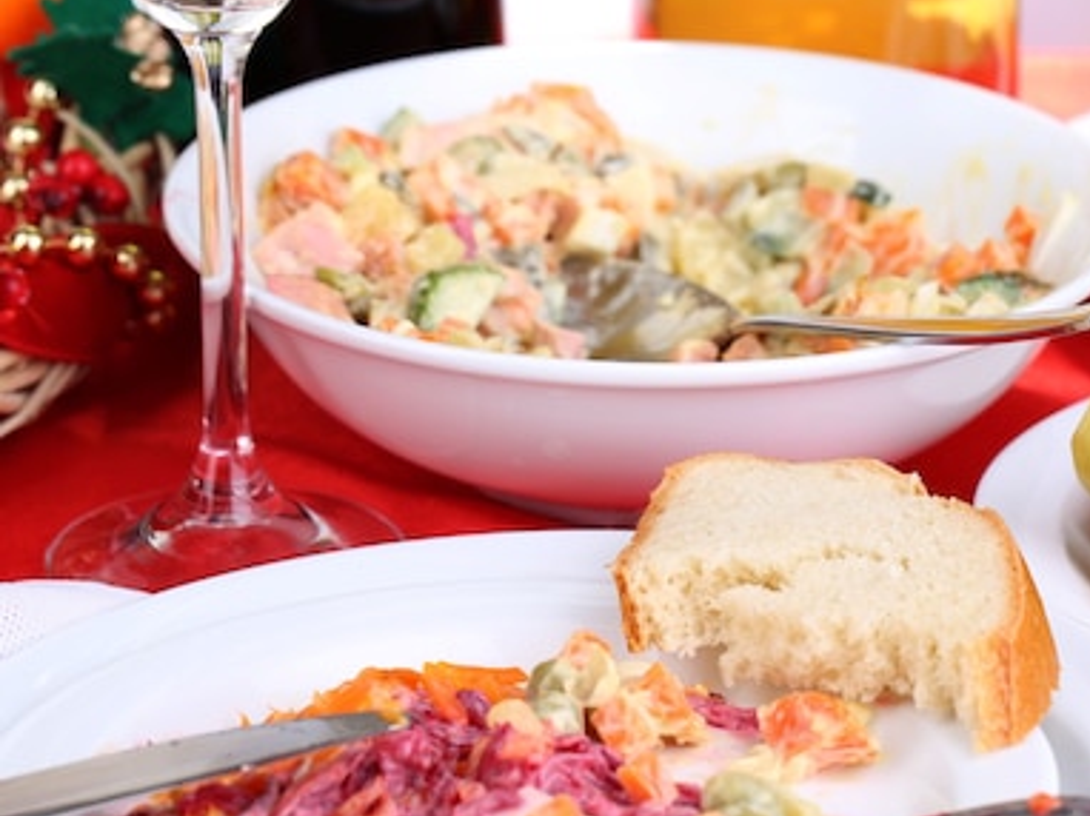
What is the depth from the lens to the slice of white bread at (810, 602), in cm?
75.9
